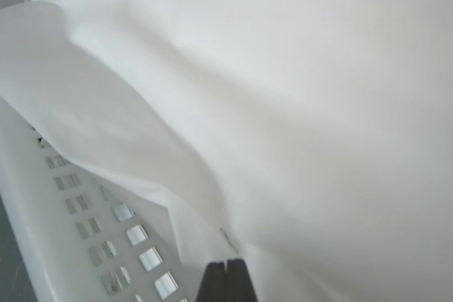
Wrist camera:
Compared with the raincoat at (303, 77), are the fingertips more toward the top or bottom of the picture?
Bottom

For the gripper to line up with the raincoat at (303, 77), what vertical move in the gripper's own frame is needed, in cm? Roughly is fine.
Up: 5 centimeters

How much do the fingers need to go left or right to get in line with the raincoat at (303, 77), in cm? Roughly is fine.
Right: 3 centimeters

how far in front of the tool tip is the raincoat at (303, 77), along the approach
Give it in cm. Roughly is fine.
5 centimeters

